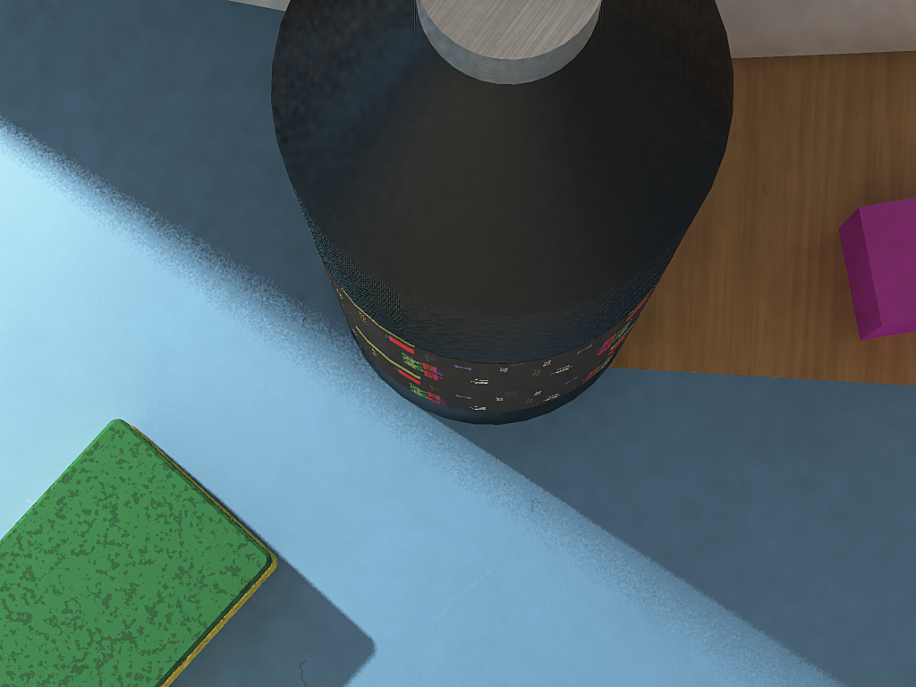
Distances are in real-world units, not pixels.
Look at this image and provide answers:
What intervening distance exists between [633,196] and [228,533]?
0.251 metres

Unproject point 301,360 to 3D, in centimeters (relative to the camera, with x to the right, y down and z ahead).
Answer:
(-4.6, 0.5, 64.6)

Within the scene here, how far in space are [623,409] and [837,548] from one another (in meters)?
0.074

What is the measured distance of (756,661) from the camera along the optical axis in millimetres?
635

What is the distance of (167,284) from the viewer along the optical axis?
0.649m

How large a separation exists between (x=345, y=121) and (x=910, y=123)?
30.5 cm

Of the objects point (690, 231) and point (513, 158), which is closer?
point (513, 158)

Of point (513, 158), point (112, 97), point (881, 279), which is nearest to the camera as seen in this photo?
point (513, 158)

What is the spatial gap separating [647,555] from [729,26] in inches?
6.03

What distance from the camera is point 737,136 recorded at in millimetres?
654

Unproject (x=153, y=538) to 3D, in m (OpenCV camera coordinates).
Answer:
(-0.085, 0.054, 0.614)

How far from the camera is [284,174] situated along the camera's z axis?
65.3 cm

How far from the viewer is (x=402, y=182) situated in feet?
1.276

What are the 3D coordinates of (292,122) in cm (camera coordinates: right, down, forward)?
(-3.1, -4.1, 41.0)

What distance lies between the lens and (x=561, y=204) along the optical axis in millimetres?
388

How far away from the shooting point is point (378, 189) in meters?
0.394

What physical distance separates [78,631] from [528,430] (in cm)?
14.1

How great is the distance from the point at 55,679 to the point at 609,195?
284 millimetres

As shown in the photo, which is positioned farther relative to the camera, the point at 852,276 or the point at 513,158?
the point at 852,276

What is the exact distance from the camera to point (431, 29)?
0.345 meters

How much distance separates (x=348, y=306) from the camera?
52.0cm

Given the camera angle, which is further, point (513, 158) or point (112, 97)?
point (112, 97)

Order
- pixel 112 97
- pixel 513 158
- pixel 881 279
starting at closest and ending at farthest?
pixel 513 158, pixel 881 279, pixel 112 97
